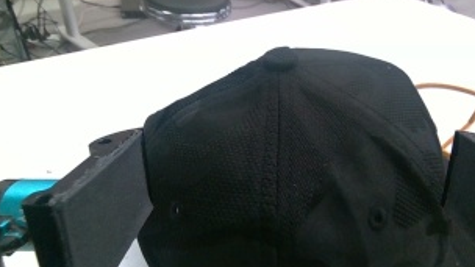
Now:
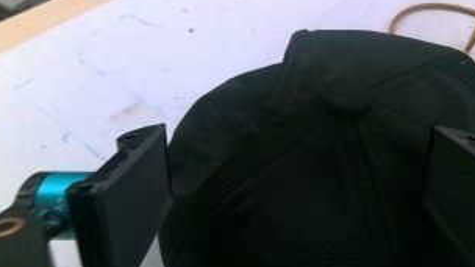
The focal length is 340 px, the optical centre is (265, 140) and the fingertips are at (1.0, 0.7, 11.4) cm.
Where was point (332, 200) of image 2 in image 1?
[248, 115]
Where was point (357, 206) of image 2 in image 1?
[262, 121]
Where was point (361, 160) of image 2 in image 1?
[276, 94]
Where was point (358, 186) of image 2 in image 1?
[268, 108]
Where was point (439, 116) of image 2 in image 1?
[346, 84]
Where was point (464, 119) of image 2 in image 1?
[365, 90]
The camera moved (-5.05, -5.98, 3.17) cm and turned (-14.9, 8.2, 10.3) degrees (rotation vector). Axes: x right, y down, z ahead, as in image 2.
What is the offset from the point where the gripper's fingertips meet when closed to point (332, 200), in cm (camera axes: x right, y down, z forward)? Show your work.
Match in image 1: (248, 115)
Lens distortion: small
Without the rotation = (248, 115) rotated by (14.9, -8.2, -10.3) degrees = (183, 30)
Shift in y = 30 − 200 = -170 px
Pixels from centre = 30 − 140 = -110 px
Depth = (focal length × move down − pixels from centre × move ahead) / shift = (340 × (-5.98) − (-110) × 3.17) / (-170) = (-2033.2 − (-348.7)) / (-170) = -1684.5 / (-170) = 9.9 cm
Right of the camera = (x − centre x) × depth / focal length = (332 − 265) × 9.9 / 340 = 2.0 cm
Down from the camera = (y − centre y) × depth / focal length = (200 − 140) × 9.9 / 340 = 1.7 cm
Offset = (right, down, depth) − fingertips = (2.0, 1.7, 9.9) − (1.0, 0.7, 11.4) = (1.0, 1.0, -1.5) cm
Between the fingers? yes
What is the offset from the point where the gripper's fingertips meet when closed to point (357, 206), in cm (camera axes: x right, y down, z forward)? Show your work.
Match in image 1: (262, 121)
Lens distortion: small
Without the rotation = (262, 121) rotated by (14.9, -8.2, -10.3) degrees = (200, 34)
Shift in y = 34 − 206 = -172 px
Pixels from centre = 34 − 140 = -106 px
Depth = (focal length × move down − pixels from centre × move ahead) / shift = (340 × (-5.98) − (-106) × 3.17) / (-172) = (-2033.2 − (-336.02)) / (-172) = -1697.18 / (-172) = 9.9 cm
Right of the camera = (x − centre x) × depth / focal length = (357 − 265) × 9.9 / 340 = 2.7 cm
Down from the camera = (y − centre y) × depth / focal length = (206 − 140) × 9.9 / 340 = 1.9 cm
Offset = (right, down, depth) − fingertips = (2.7, 1.9, 9.9) − (1.0, 0.7, 11.4) = (1.7, 1.2, -1.5) cm
Between the fingers? yes
